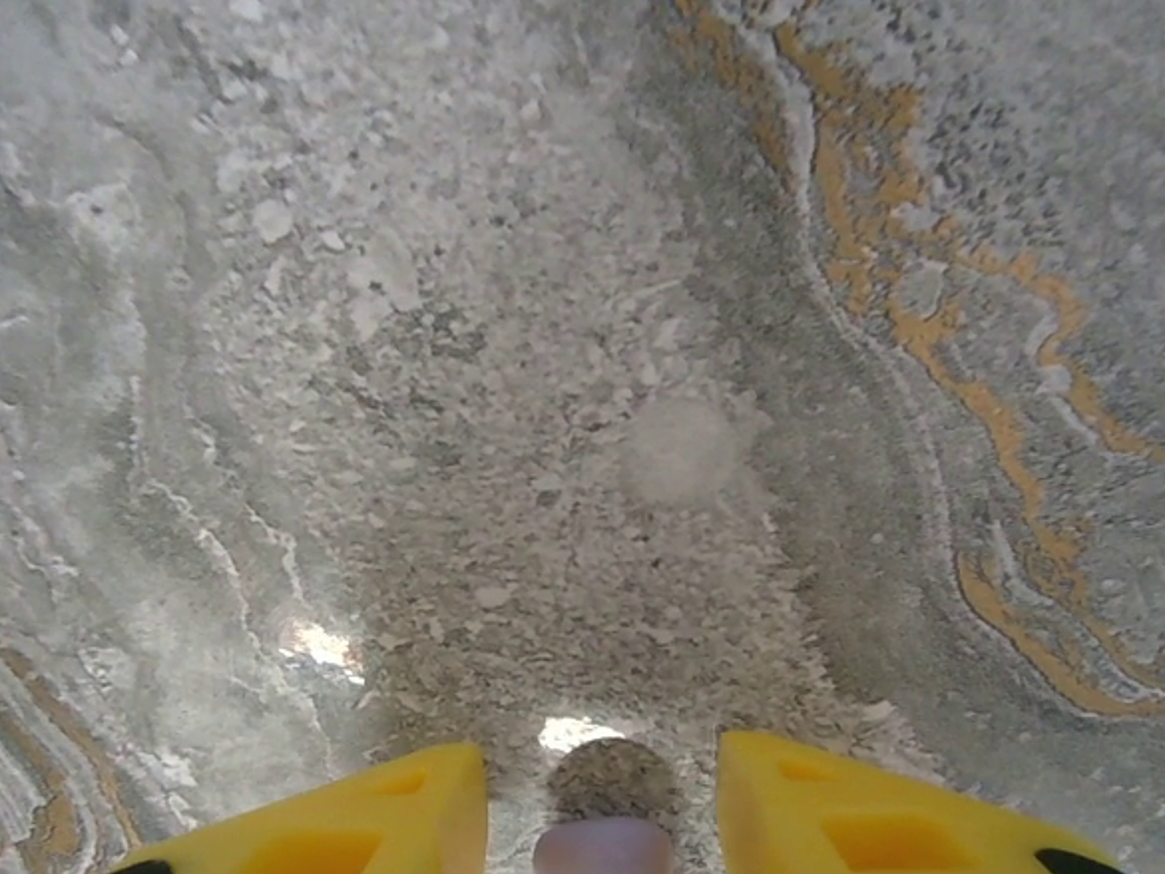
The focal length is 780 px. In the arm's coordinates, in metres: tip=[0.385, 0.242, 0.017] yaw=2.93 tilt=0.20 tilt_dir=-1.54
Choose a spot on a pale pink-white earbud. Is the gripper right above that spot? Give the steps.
Pale pink-white earbud: at (604, 871)
Going straight down, the gripper lands at: (601, 765)
Error right in the image ≈ 0.000 m
Error up in the image ≈ -0.008 m
Image right, in the arm's axes = (cos(yaw), sin(yaw)) = (cos(2.93), sin(2.93)) = (-0.978, 0.210)
Image up, in the arm's axes = (-sin(yaw), cos(yaw)) = (-0.210, -0.978)
Move = error right * image right + error up * image up = 0.000 * (-0.978, 0.210) + (-0.008) * (-0.210, -0.978) = (0.002, 0.008) m
Goal = tip + move = (0.385, 0.242) + (0.002, 0.008) = (0.387, 0.250) m
Distance to move = sqrt(0.002^2 + 0.008^2) = 0.008 m
Lined up (within 0.02 m)? 0.008 < 0.02, so yes
